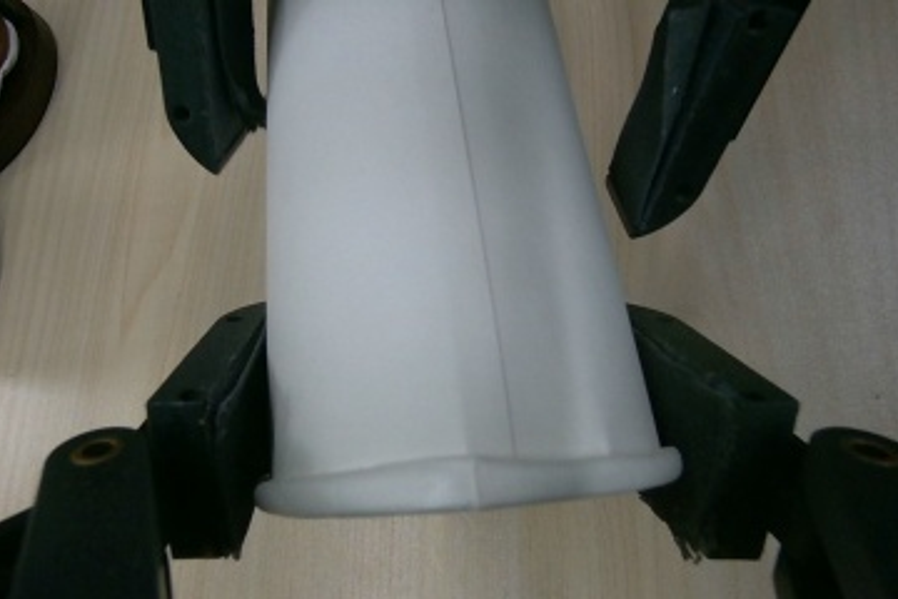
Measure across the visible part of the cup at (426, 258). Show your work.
True span: about 5.0 cm
Edges: (268, 258), (612, 258)
Apparent span = 612 - 268 = 344 px
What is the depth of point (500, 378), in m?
0.06
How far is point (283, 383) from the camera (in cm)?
7.3
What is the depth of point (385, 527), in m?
0.16
